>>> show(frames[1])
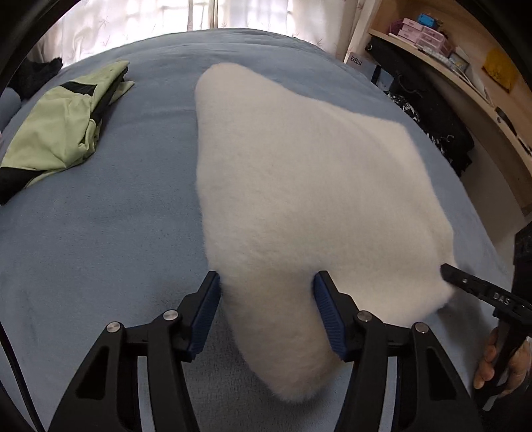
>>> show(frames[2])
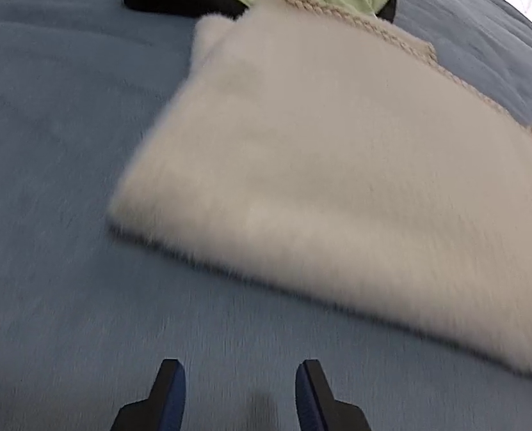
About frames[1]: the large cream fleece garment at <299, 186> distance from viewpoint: 12.7 cm
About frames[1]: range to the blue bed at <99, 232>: 14.1 cm
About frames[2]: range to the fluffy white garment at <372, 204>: 21.7 cm
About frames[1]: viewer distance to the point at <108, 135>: 20.5 cm
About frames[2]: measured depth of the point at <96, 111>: 23.0 cm
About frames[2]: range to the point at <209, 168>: 19.6 cm
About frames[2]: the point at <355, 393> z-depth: 16.2 cm
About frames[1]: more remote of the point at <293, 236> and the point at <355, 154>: the point at <355, 154>
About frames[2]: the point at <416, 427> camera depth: 15.9 cm
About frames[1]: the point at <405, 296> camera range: 13.0 cm
